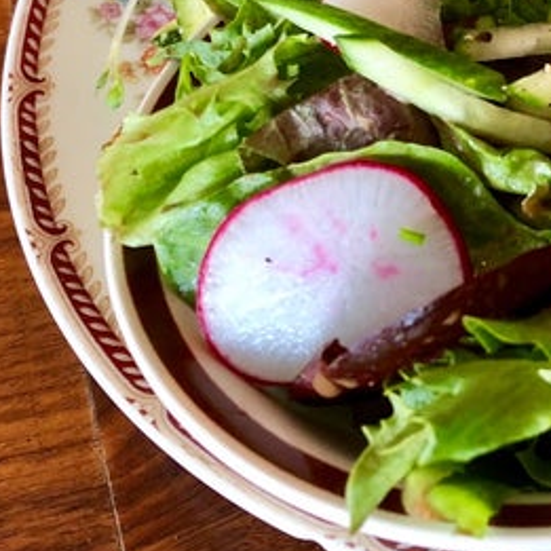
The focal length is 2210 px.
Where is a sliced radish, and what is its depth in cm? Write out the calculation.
Position in the image: (324, 267)
Opposite edges: (201, 326), (442, 210)
Size in the image = √((442 − 201)² + (326 − 210)²) = 267 px
Real size ≈ 4.0 cm
Distance = focal length × real size / size in the image = 2210 × 4.0 / 267 = 33.1 cm
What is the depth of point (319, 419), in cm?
33.1
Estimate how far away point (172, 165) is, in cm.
35.7
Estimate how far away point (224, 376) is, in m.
0.329
